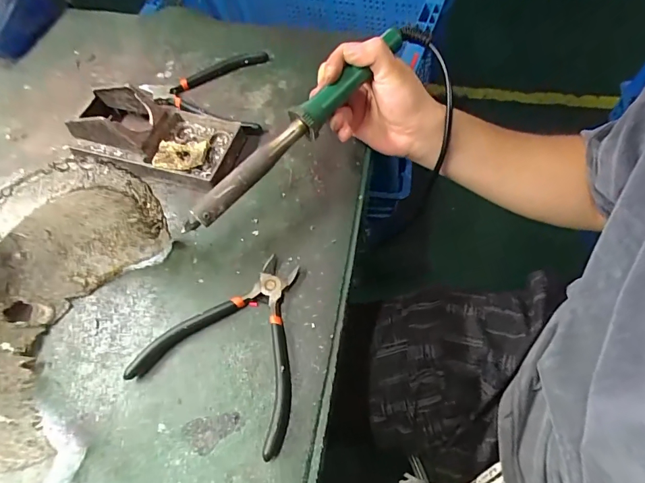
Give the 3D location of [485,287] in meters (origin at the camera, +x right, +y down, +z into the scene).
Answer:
(0.480, 0.136, 1.193)

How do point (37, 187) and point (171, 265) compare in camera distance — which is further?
point (171, 265)

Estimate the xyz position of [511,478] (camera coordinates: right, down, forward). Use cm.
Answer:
(17.6, 22.1, 37.8)

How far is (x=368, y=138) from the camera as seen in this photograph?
16.02 inches

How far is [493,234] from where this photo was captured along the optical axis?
1.138 meters

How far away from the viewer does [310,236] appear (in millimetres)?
372

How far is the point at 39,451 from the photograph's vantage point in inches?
10.66

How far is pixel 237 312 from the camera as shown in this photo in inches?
13.33

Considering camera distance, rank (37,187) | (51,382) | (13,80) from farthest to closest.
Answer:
(13,80), (51,382), (37,187)

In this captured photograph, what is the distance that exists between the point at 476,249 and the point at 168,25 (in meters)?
0.948

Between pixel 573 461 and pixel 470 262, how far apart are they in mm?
876

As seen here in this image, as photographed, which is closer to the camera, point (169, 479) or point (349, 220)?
point (169, 479)

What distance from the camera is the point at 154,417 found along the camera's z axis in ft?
0.998

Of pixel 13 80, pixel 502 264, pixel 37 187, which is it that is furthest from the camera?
pixel 502 264

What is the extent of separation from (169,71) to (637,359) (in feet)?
1.738

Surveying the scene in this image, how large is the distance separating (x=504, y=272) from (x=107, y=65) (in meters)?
1.096

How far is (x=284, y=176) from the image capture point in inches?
15.89

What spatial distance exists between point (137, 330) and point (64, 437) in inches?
3.51

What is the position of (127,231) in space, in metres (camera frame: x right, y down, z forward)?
(-0.162, -0.009, 0.336)

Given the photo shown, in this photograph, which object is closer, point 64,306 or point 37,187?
point 37,187

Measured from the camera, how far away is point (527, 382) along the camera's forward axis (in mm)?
400

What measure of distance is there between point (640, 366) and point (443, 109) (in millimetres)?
256

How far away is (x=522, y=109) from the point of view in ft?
4.528
